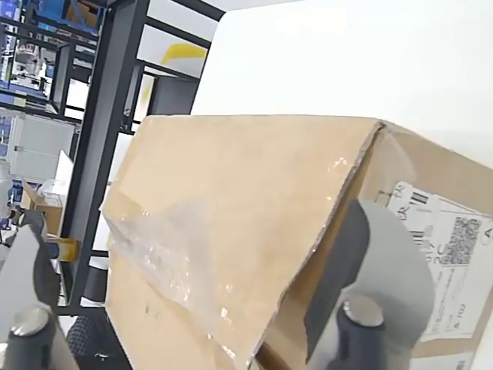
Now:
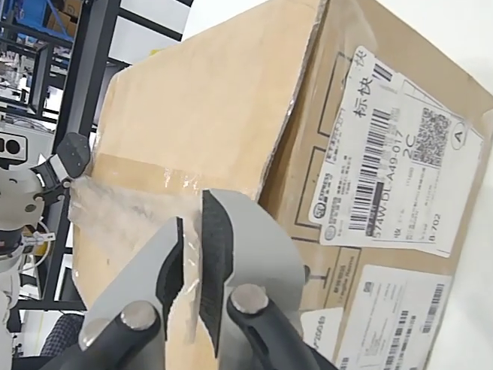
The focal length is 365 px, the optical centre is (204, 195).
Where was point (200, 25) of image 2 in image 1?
[225, 47]
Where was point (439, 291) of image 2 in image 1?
[460, 367]
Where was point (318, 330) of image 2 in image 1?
out of view
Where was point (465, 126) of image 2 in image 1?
out of view
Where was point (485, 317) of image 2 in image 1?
out of view
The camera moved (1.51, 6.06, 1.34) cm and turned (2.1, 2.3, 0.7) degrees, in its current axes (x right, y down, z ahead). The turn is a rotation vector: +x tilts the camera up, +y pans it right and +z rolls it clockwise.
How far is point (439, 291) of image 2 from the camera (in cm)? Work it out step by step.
Same point in image 1: (460, 367)
Lens distortion: too large to triangulate
Depth by eye ≈ 22.1 cm
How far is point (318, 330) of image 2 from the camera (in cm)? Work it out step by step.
Same point in image 1: out of view, so can't triangulate
Depth by eye ≈ 17.4 cm
